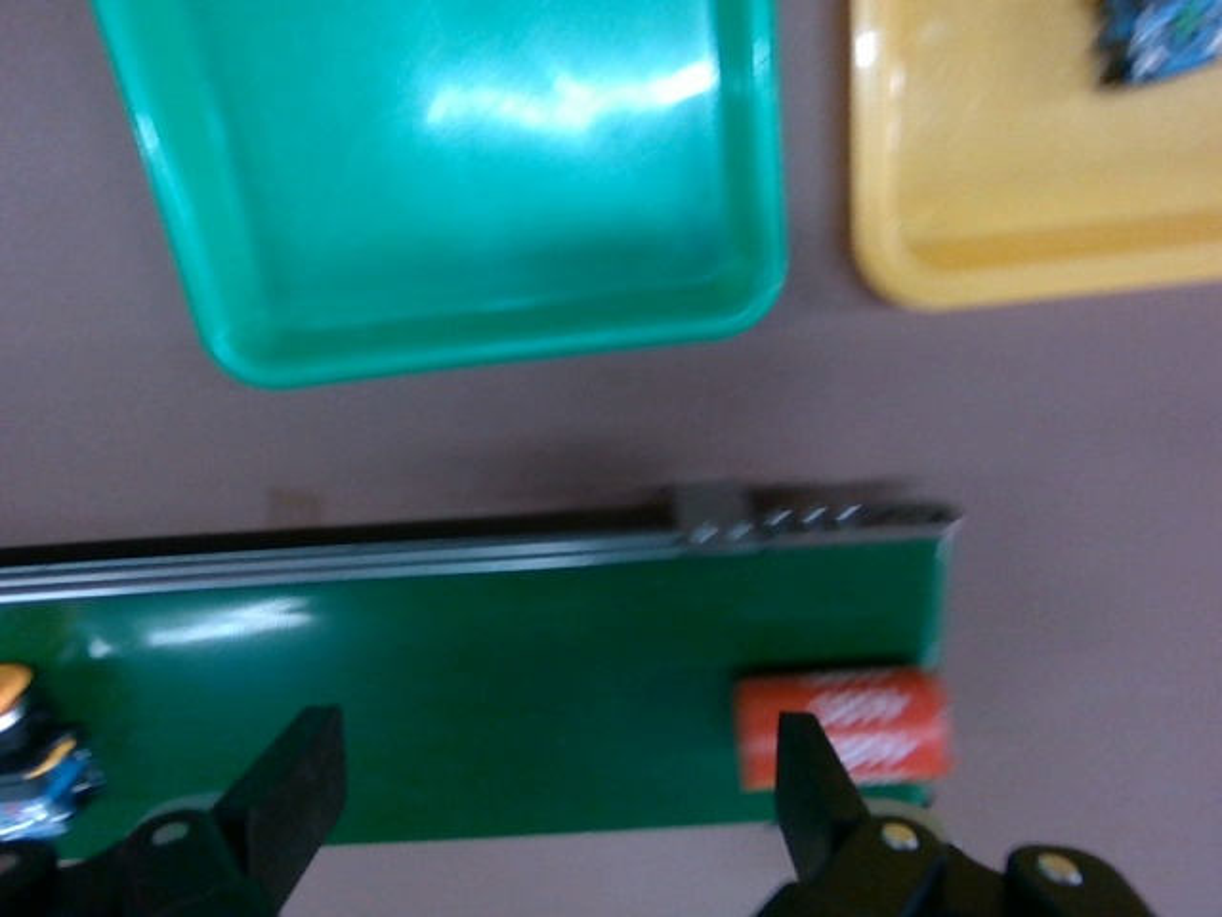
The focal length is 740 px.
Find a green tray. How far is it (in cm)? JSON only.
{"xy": [426, 182], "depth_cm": 31.6}
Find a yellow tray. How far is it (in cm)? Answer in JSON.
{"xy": [1012, 180], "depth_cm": 31.4}
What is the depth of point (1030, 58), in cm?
29.7
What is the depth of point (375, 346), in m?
0.328
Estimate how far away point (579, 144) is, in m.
0.310
